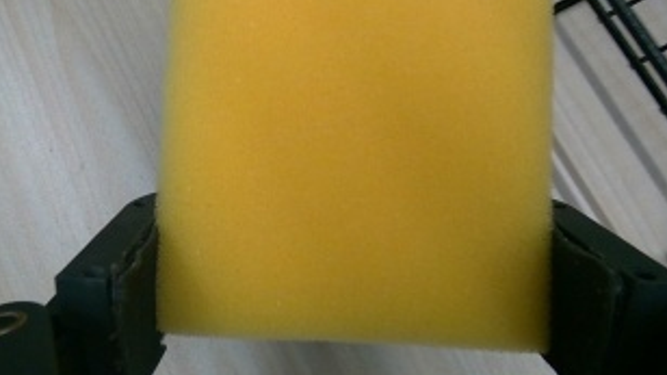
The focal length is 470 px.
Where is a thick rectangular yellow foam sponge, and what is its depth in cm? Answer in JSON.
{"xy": [356, 222], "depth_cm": 7.6}
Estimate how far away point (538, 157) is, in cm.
7.6
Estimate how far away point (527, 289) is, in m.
0.076
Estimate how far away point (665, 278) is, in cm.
6.3
